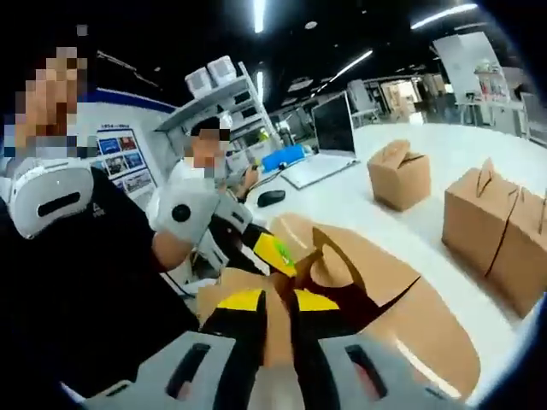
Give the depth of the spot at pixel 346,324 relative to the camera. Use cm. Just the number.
7
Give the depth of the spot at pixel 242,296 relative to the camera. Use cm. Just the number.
9
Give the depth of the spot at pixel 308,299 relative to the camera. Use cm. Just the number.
10
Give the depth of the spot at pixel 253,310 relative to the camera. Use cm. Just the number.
8
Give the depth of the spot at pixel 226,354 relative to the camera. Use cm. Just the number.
4
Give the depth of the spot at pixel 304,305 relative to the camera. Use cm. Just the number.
9
